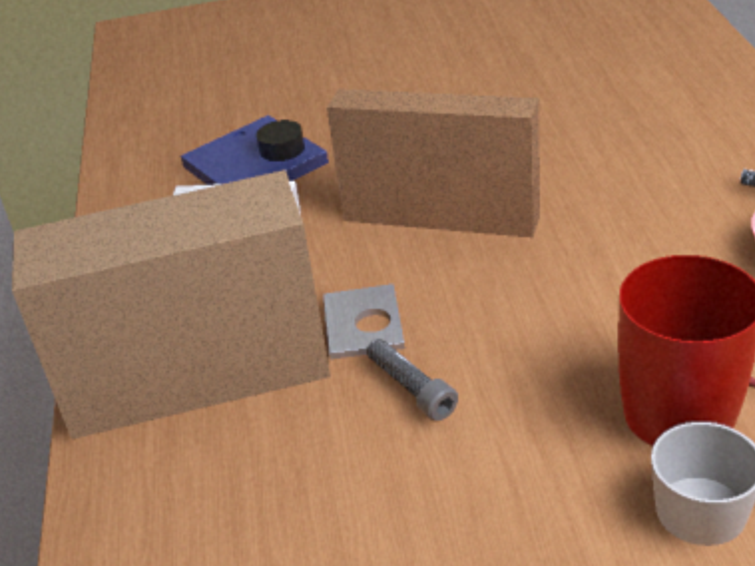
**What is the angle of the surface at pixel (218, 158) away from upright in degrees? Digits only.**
90

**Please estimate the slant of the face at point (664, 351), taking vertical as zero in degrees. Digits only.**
0

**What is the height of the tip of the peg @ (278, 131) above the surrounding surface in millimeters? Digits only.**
23

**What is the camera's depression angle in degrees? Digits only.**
38

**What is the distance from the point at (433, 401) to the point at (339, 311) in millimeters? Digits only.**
166

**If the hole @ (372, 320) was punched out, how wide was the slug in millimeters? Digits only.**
33

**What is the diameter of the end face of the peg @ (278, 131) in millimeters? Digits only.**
51

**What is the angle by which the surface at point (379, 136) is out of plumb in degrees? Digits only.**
0

